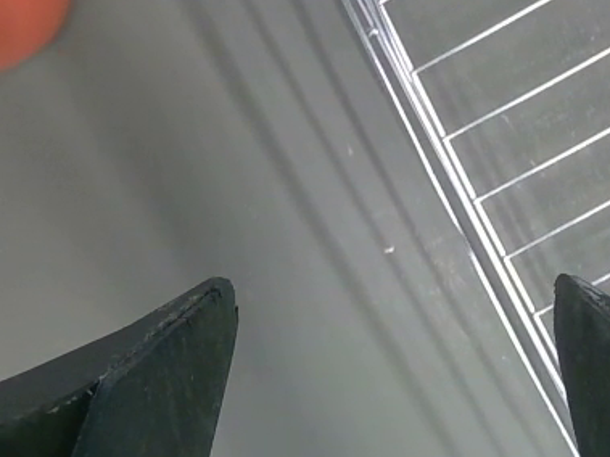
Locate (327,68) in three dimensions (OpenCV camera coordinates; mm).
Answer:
(10, -70, 273)

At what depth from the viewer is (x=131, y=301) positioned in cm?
30.4

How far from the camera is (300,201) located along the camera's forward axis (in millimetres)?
288

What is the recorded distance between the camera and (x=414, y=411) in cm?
31.1

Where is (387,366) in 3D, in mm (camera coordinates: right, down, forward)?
(40, 67, 306)

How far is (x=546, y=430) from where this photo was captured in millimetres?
311

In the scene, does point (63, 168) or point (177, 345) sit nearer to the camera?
point (177, 345)

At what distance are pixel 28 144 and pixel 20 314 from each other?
0.080m

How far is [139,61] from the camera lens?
0.910ft

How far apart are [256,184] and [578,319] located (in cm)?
18.8

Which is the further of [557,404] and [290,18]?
[557,404]

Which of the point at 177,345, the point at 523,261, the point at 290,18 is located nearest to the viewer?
the point at 177,345

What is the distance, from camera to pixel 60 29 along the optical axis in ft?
0.905

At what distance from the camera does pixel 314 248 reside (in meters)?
0.293

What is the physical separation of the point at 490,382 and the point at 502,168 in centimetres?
10.8

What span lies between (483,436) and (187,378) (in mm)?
237

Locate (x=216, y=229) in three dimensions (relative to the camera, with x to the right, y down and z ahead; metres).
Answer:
(-0.039, 0.000, 0.294)

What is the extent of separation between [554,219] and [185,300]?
8.16 inches

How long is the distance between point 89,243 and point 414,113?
158 millimetres

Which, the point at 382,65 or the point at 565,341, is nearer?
the point at 565,341

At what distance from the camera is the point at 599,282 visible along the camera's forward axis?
0.290 metres

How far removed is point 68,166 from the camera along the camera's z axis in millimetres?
290

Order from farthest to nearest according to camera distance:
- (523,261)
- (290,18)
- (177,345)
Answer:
(523,261) > (290,18) > (177,345)
